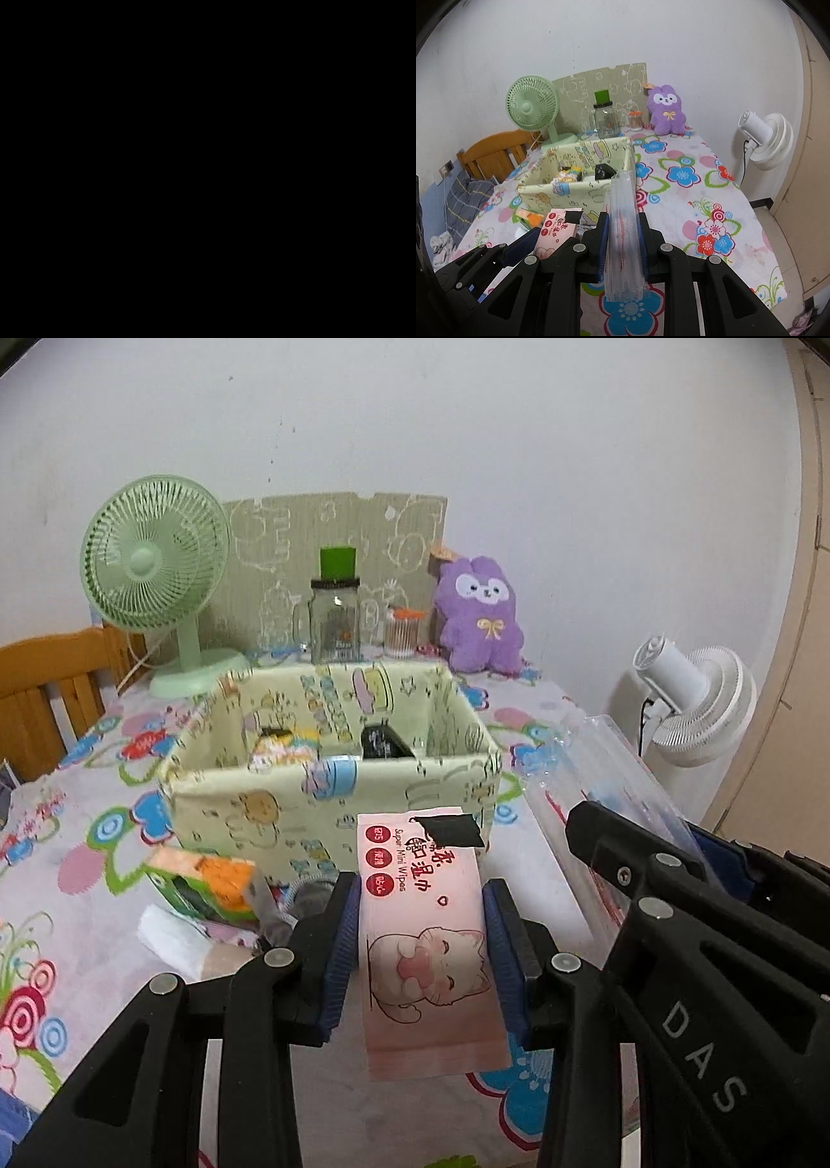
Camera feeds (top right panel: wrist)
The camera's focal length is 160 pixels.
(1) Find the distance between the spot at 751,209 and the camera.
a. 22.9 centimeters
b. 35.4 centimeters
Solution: a.
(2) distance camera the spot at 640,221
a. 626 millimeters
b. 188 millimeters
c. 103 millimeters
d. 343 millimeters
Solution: c.
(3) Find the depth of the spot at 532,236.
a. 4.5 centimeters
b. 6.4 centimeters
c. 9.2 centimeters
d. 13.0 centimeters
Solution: d.
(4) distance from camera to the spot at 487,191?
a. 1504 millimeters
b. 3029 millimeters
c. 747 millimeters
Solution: c.
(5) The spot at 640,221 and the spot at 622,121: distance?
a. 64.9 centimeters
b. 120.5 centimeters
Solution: a.
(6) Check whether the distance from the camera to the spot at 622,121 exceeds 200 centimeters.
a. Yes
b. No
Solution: b.
